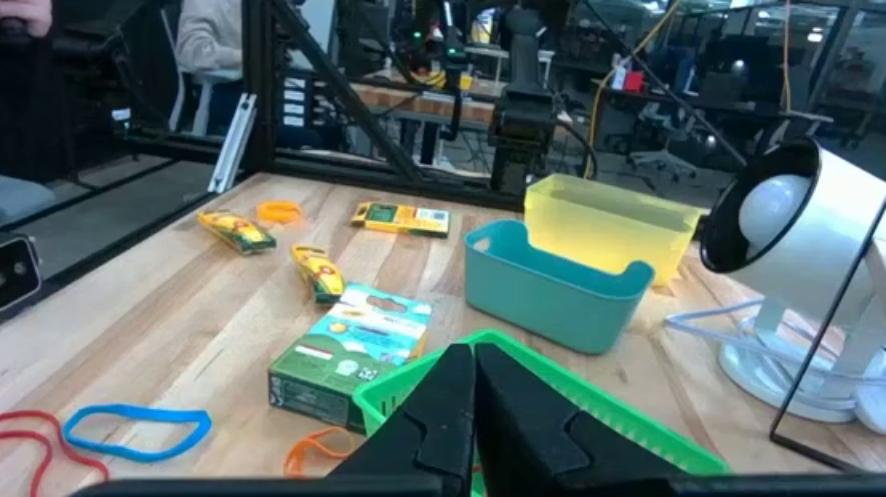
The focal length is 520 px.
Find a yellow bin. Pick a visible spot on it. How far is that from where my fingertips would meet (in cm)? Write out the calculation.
Where the fingertips would meet: pixel (483, 374), depth: about 10.9 cm
Yellow bin: pixel (602, 224), depth: about 57.6 cm
Ahead = object depth - fingertip depth = 57.6 - 10.9 = 46.7 cm
Right of the fingertips: about 17.6 cm
Down from the fingertips: about -8.6 cm
Total distance = sqrt(ahead^2 + right^2 + down^2) = sqrt(46.7^2 + 17.6^2 + (-8.6)^2) = 50.6 cm
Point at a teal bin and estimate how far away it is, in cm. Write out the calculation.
Position in the image: (566, 301)
Edges: (465, 259), (633, 313)
Span in pixels = sqrt((633 - 465)^2 + (313 - 259)^2) = 176 px
True span: about 14.3 cm
Distance from the camera = focal length * true span / span in pixels = 520 * 14.3 / 176 = 42.2 cm
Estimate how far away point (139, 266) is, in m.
0.468
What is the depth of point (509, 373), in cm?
8.8
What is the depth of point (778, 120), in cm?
344.9
